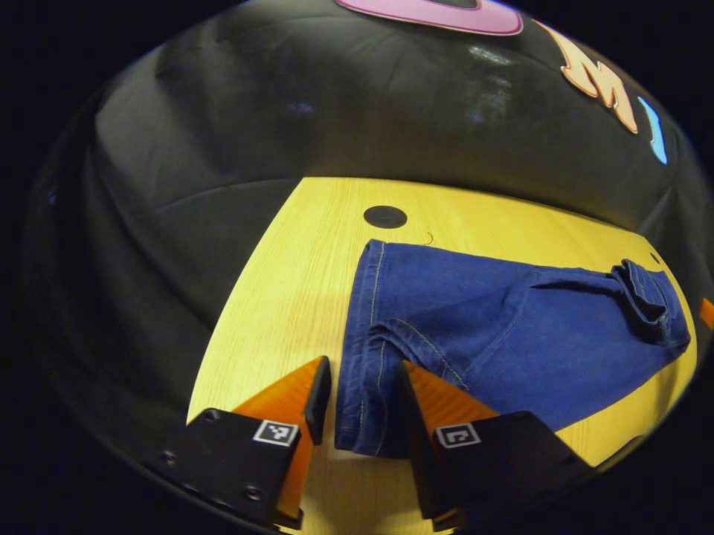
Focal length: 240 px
From the camera's point of view, which is nearer: the spot at pixel x=464, y=225 or the spot at pixel x=442, y=376?
Answer: The spot at pixel x=442, y=376.
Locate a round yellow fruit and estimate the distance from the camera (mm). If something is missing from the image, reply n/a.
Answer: n/a
Report the depth value at the round black cap at x=385, y=217. Report lengths in mm. No need to be exact. If something is missing from the image, reply n/a.
Answer: Approximately 287 millimeters.
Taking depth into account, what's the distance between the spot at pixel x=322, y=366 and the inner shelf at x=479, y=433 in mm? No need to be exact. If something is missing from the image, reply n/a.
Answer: n/a
